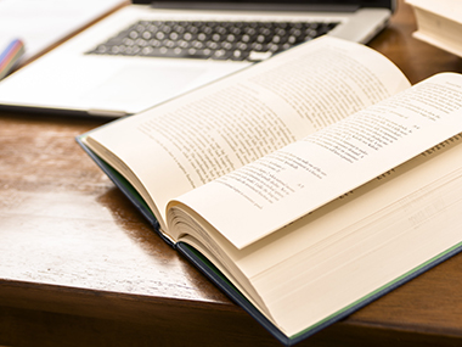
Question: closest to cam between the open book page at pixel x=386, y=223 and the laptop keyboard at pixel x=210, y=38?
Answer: The open book page

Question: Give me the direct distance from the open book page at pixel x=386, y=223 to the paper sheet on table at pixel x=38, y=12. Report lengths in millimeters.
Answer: ~674 millimeters

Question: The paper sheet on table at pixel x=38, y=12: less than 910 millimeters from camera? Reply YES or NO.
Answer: NO

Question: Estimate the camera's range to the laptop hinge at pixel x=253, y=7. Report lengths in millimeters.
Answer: ~1024 millimeters

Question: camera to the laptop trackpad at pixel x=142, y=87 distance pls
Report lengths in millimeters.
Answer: ~894 millimeters

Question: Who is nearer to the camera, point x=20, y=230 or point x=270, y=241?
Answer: Point x=270, y=241

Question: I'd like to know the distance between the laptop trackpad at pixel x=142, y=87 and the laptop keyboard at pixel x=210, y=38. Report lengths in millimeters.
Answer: ~108 millimeters

